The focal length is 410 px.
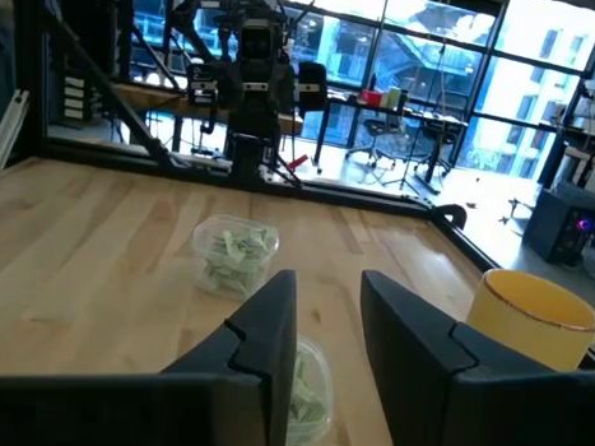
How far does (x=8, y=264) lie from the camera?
40.0cm

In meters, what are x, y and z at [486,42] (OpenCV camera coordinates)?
(1.977, -1.891, 4.312)

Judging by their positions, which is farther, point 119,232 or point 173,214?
point 173,214

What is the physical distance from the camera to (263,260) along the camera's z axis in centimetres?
40.0

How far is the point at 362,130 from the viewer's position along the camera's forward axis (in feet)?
14.625

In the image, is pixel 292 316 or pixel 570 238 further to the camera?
pixel 570 238

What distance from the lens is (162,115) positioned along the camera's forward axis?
5.899ft

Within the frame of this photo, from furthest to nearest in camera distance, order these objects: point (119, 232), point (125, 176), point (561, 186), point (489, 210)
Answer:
1. point (489, 210)
2. point (561, 186)
3. point (125, 176)
4. point (119, 232)

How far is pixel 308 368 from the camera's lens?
0.265m

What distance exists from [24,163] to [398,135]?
4.160 metres

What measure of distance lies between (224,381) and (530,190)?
5205 mm

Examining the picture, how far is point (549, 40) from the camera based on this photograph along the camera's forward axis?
4349 mm

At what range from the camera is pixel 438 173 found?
15.197ft

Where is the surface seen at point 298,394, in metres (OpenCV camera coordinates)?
(0.001, 0.101, 0.244)

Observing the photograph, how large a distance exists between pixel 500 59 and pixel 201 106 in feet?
15.506

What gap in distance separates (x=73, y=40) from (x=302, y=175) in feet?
1.487

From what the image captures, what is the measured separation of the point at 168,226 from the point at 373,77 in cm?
426.6

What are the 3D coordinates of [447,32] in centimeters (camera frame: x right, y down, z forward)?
(155.8, -197.5, 426.8)

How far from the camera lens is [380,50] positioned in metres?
4.315

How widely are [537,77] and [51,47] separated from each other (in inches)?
197.01

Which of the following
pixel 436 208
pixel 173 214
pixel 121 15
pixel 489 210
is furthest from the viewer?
pixel 489 210

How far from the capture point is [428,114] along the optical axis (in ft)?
14.815
